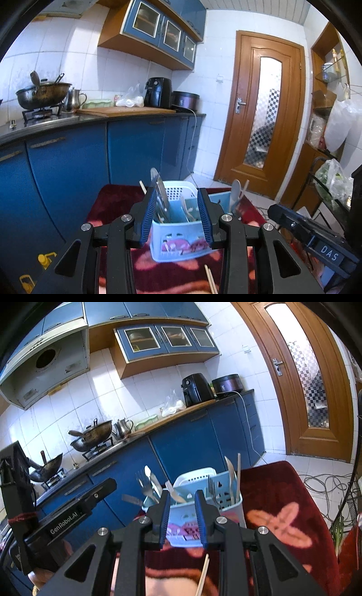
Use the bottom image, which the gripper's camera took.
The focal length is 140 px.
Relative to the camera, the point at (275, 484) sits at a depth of 34 cm.
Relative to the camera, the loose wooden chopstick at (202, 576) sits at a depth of 19 cm.
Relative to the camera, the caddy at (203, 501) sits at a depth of 10 cm.
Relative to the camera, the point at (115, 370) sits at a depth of 98 cm.
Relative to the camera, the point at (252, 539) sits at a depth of 6 cm.
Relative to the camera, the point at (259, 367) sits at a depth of 102 cm.
